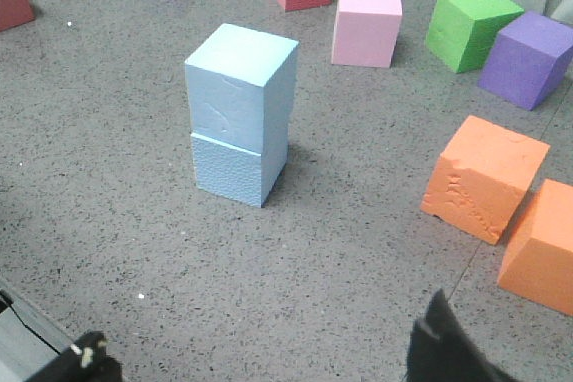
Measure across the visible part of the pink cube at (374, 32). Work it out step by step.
Real span ≈ 6.3 cm
Endpoints: (334, 29), (397, 34)
Apparent span = √((397 - 334)² + (34 - 29)²) = 63 px
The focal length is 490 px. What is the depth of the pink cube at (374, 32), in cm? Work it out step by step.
Distance = focal length · real span / apparent span = 490 · 6.3 / 63 = 49.0 cm
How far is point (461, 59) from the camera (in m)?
0.515
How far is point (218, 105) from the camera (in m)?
0.346
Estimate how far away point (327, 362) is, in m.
0.323
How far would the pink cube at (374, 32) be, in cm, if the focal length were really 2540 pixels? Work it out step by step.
Distance = focal length · real span / apparent span = 2540 · 6.3 / 63 = 254.0 cm
